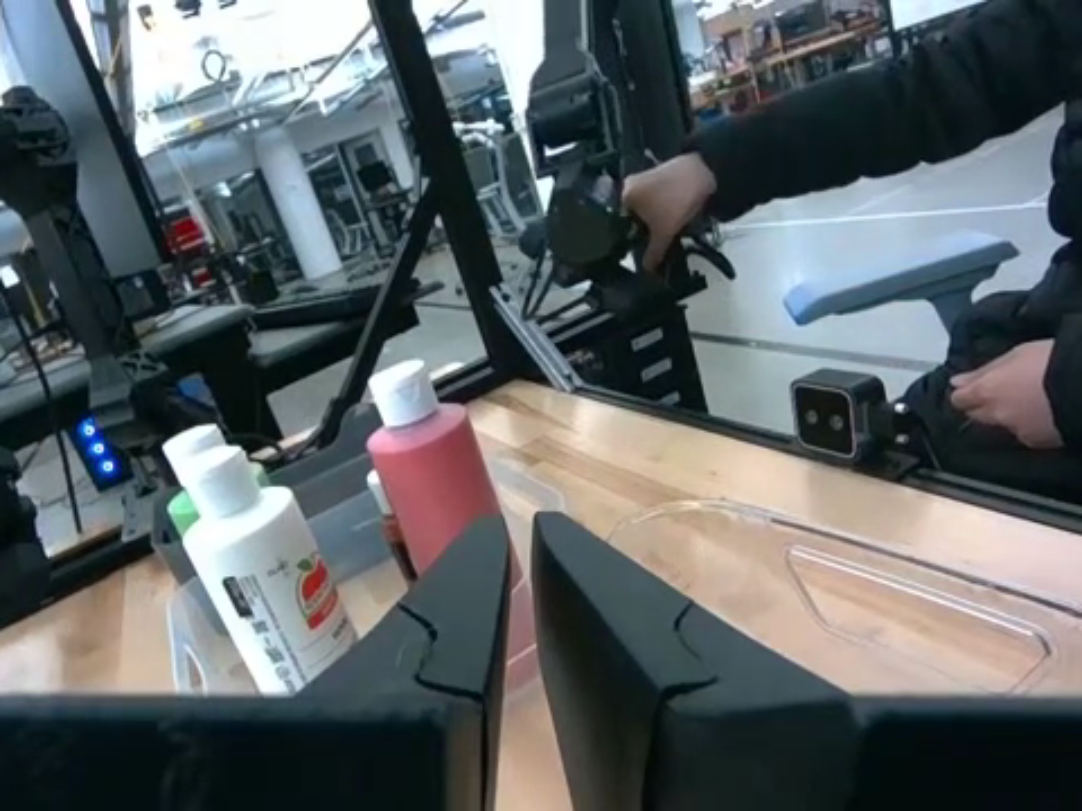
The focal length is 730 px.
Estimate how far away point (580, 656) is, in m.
0.08
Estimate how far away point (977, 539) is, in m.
0.35
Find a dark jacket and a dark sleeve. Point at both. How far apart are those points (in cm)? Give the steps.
Dark jacket: pixel (945, 86), depth: about 49.5 cm
Dark sleeve: pixel (909, 111), depth: about 50.8 cm
Difference across the image: about 2.1 cm
Depth difference = 50.8 - 49.5 = 1.3 cm
Total distance = sqrt(difference across the image^2 + depth difference^2) = sqrt(2.1^2 + 1.3^2) = 2.5 cm
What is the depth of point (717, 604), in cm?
37.6
